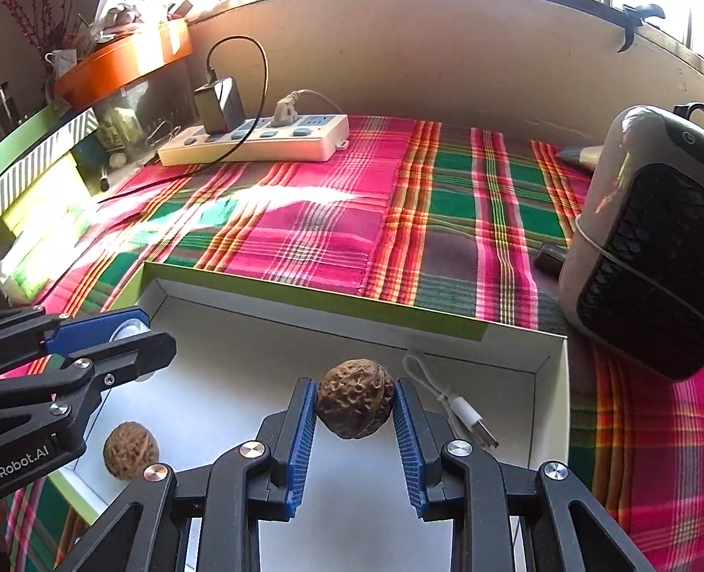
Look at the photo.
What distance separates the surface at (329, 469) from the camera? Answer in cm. approximately 12.6 cm
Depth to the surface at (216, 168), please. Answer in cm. approximately 33.3 cm
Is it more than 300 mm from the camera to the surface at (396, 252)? nope
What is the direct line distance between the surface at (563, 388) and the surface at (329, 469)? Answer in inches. approximately 4.1 in
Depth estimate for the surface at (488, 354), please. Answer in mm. approximately 141 mm
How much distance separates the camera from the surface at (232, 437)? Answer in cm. approximately 13.8 cm
